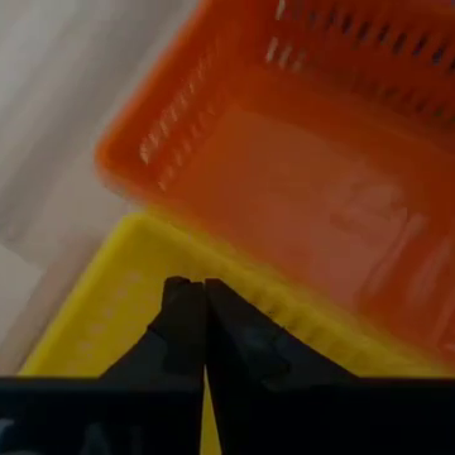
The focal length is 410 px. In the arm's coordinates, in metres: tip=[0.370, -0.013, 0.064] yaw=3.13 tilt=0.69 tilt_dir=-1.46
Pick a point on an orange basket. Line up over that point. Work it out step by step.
Orange basket: pixel (340, 128)
Going straight down, the gripper lands at: (212, 328)
Gap right in the picture: about 0.062 m
Gap up in the picture: about 0.089 m
Picture right, in the arm's axes = (cos(yaw), sin(yaw)) = (cos(3.13), sin(3.13)) = (-1.000, 0.012)
Picture up, in the arm's axes = (-sin(yaw), cos(yaw)) = (-0.012, -1.000)
Move = gap right * picture right + gap up * picture up = 0.062 * (-1.000, 0.012) + 0.089 * (-0.012, -1.000) = (-0.063, -0.088) m
Target = tip + move = (0.370, -0.013) + (-0.063, -0.088) = (0.307, -0.101) m
Length of the move = sqrt((-0.063)^2 + (-0.088)^2) = 0.108 m
Lined up before the move (within 0.02 m)? 0.108 >= 0.02, so no
